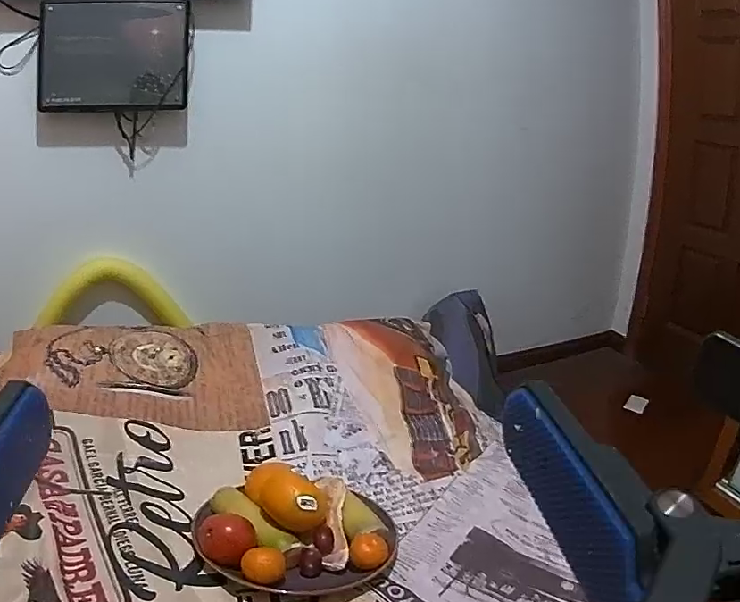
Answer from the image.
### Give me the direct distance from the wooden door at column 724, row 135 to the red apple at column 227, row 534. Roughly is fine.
About 2.2m apart.

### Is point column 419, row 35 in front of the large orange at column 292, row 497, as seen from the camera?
No.

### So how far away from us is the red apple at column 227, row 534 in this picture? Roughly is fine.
I'd say 0.4m.

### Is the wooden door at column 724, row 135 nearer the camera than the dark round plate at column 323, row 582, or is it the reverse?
Pretty sure it's the dark round plate.

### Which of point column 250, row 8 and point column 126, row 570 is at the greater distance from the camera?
It would be point column 250, row 8.

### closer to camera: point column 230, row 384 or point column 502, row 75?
point column 230, row 384

